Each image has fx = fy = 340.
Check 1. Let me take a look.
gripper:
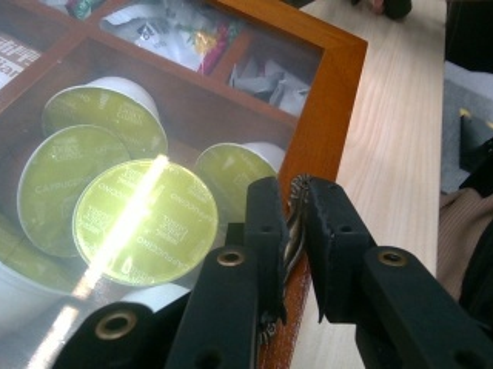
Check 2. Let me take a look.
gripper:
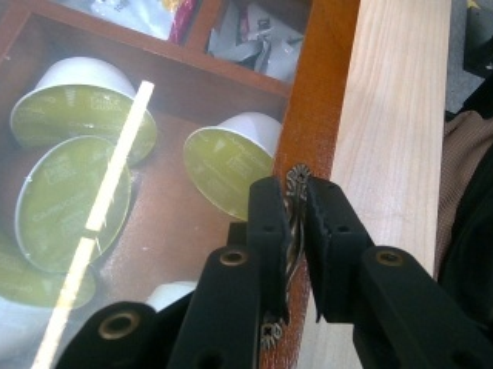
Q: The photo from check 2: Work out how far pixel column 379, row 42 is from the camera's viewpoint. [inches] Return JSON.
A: {"value_in": 9.3}
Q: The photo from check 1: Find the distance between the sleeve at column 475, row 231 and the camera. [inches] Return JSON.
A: {"value_in": 11.0}
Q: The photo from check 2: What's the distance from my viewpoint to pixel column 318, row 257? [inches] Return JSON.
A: {"value_in": 3.3}
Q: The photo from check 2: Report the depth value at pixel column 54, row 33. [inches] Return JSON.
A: {"value_in": 5.1}
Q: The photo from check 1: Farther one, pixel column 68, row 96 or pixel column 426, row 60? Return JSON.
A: {"value": "pixel column 426, row 60"}
